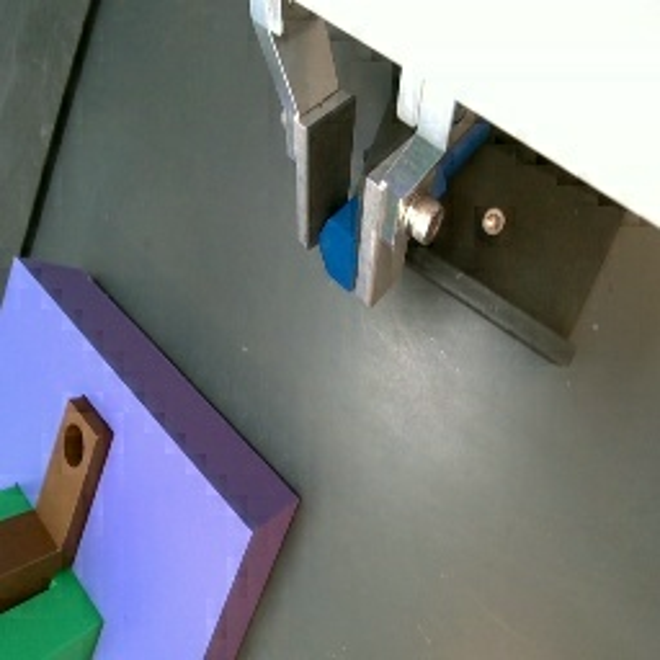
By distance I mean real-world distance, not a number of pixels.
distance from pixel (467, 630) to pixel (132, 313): 0.271 meters
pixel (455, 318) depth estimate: 0.209 meters
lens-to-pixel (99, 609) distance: 0.235 meters
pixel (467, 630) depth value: 0.202 meters
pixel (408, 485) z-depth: 0.216 meters
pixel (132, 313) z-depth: 0.306 meters
